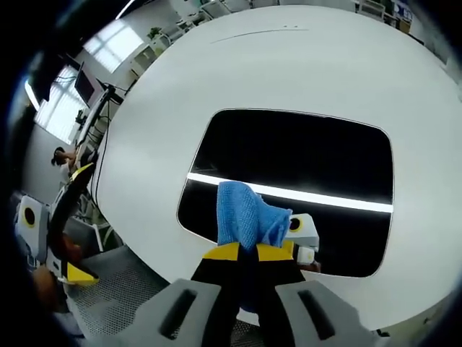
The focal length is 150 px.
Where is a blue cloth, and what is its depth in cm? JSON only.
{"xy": [249, 222], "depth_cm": 10.6}
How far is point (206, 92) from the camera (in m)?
0.233
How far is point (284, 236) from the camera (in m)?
0.105
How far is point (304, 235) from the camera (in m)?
0.108
